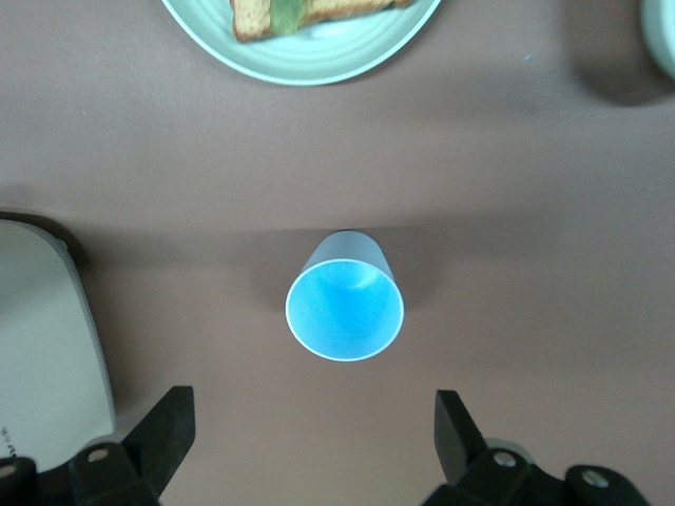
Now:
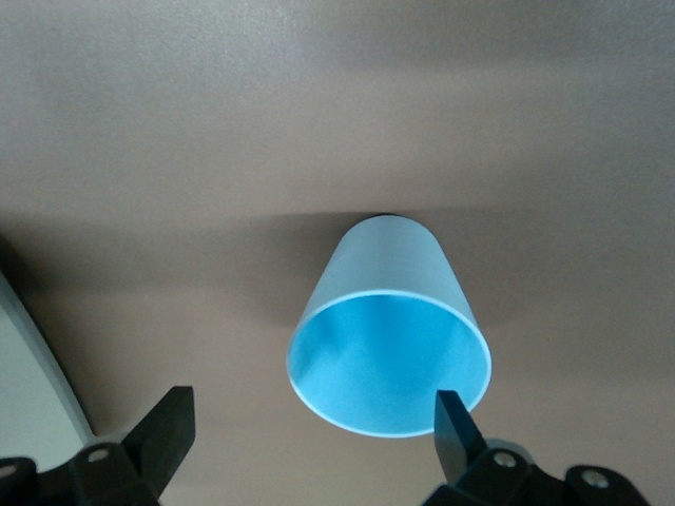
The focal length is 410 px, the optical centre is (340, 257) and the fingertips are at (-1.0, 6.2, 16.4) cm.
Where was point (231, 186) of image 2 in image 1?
[246, 209]
